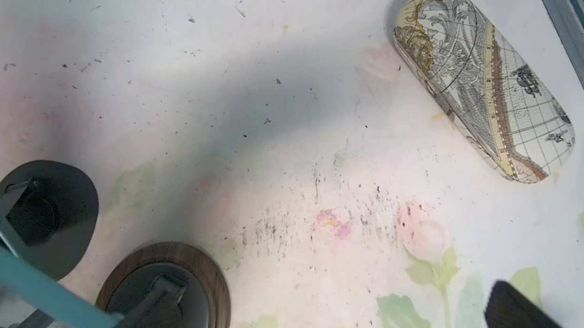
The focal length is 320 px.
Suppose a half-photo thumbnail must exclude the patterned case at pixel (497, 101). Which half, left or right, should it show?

left

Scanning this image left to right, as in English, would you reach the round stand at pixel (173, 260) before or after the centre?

before

